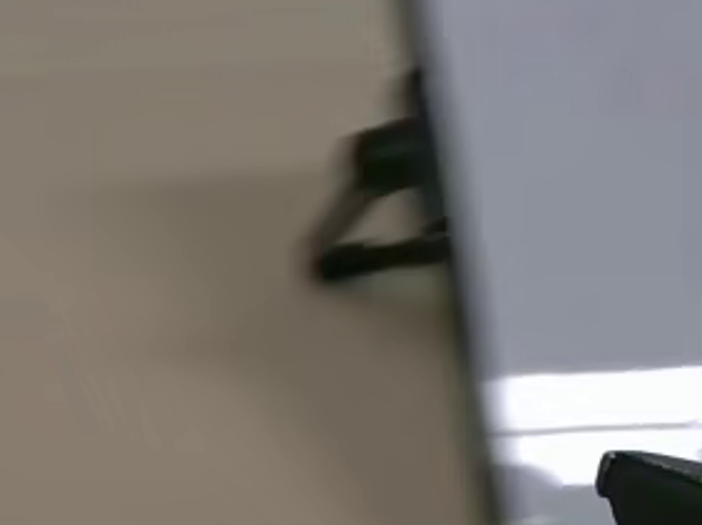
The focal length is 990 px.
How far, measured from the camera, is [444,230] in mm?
218

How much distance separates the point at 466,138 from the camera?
0.722ft

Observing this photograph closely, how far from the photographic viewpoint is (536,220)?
217 millimetres

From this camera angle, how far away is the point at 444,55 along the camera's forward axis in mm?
225

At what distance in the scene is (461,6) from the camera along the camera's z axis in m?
0.228
